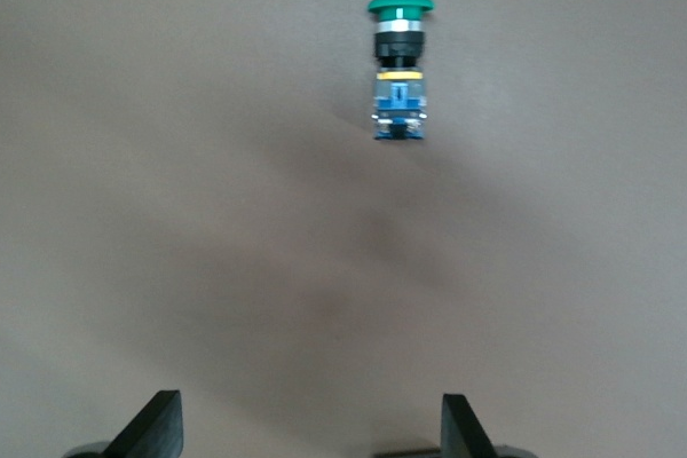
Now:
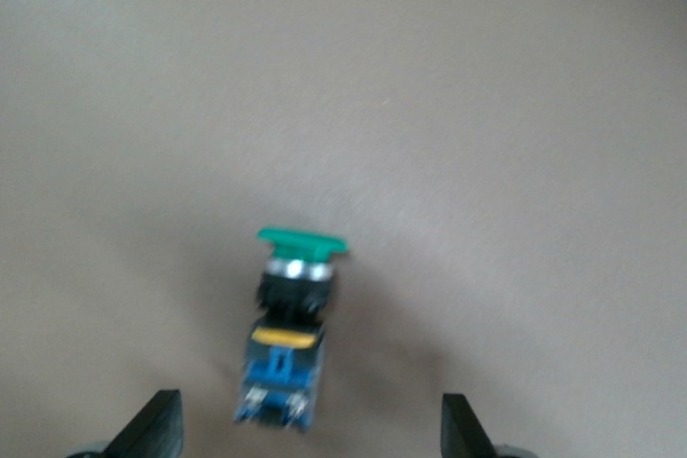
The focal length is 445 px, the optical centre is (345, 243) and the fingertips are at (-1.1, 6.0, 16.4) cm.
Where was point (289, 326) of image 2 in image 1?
[401, 69]
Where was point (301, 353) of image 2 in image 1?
[413, 86]
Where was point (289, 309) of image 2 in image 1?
[399, 57]
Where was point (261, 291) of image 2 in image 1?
[377, 48]
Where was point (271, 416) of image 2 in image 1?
[398, 134]
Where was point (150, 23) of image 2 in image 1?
out of view
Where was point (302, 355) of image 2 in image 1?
[414, 87]
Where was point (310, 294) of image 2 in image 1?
[414, 42]
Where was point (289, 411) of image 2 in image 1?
[409, 129]
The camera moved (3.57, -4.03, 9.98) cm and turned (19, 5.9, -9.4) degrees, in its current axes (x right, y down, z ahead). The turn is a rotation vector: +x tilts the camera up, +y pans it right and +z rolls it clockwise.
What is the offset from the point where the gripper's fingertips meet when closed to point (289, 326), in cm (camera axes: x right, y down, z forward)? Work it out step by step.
Match in image 1: (401, 69)
Lens distortion: small
Corrected for the turn = (401, 69) rotated by (-19, -5.9, 9.4) degrees = (367, 232)
Shift in y = 232 - 326 = -94 px
Pixels from centre = 232 - 243 = -11 px
Depth = (focal length · move down - pixels from centre · move ahead) / shift = (445 · (-4.03) - (-11) · 9.98) / (-94) = (-1793.35 - (-109.78)) / (-94) = -1683.57 / (-94) = 17.9 cm
Right of the camera = (x - centre x) · depth / focal length = (289 - 345) · 17.9 / 445 = -2.3 cm
Down from the camera = (y - centre y) · depth / focal length = (326 - 243) · 17.9 / 445 = 3.3 cm
From the fingertips = (right, down, depth) - fingertips = (-2.3, 3.3, 17.9) - (-1.1, 6.0, 16.4) = (-1.2, -2.7, 1.5) cm
Between the fingers? no
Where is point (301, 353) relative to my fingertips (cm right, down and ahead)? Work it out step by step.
Match in image 1: (413, 86)
Lens distortion: small
Corrected for the turn = (413, 86) rotated by (-19, -5.9, 9.4) degrees = (375, 249)
Shift in y = 249 - 353 = -104 px
Pixels from centre = 249 - 243 = 6 px
Depth = (focal length · move down - pixels from centre · move ahead) / shift = (445 · (-4.03) - 6 · 9.98) / (-104) = (-1793.35 - 59.88) / (-104) = -1853.23 / (-104) = 17.8 cm
Right of the camera = (x - centre x) · depth / focal length = (301 - 345) · 17.8 / 445 = -1.8 cm
Down from the camera = (y - centre y) · depth / focal length = (353 - 243) · 17.8 / 445 = 4.4 cm
From the fingertips = (right, down, depth) - fingertips = (-1.8, 4.4, 17.8) - (-1.1, 6.0, 16.4) = (-0.7, -1.6, 1.4) cm
Between the fingers? no
